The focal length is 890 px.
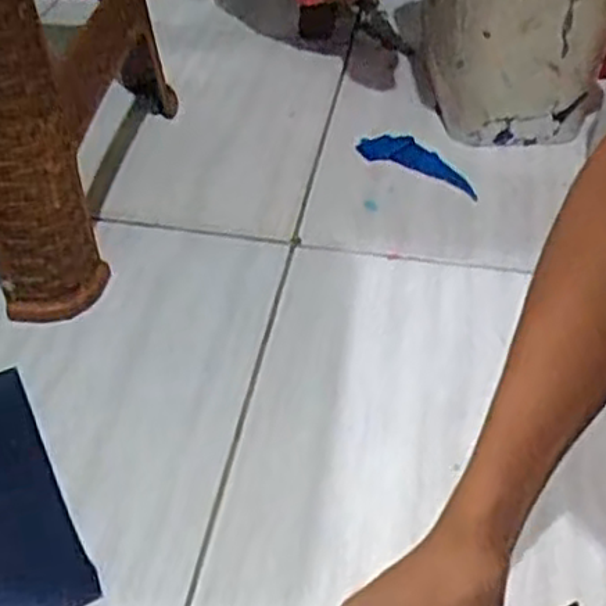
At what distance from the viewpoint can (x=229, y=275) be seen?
0.781 m

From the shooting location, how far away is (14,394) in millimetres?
656

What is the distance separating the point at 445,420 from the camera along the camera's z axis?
2.184 feet

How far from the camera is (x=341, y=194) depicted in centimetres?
86.3

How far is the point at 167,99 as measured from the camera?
3.322 ft

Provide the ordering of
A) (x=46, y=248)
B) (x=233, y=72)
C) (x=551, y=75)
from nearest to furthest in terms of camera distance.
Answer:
(x=46, y=248) → (x=551, y=75) → (x=233, y=72)

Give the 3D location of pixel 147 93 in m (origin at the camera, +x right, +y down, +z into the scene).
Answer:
(-0.175, -0.238, 0.995)

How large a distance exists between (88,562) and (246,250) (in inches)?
12.57

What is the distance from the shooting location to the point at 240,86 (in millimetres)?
1034

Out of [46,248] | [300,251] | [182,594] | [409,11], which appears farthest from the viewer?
[409,11]

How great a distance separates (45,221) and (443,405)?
0.339 m

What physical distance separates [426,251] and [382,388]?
168 millimetres

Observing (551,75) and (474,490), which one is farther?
(551,75)

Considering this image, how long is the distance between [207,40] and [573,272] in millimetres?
778

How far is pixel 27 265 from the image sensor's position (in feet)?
2.313

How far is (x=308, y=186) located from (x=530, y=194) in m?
0.218

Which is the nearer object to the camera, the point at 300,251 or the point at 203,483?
the point at 203,483

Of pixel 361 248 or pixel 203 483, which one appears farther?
pixel 361 248

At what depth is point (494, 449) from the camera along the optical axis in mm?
446

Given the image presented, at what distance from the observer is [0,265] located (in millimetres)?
695

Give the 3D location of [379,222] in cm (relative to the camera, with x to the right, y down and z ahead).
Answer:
(7.3, -7.7, 83.8)

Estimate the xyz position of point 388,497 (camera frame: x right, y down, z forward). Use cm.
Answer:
(6.0, 13.3, 61.9)

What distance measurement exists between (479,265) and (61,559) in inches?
16.51
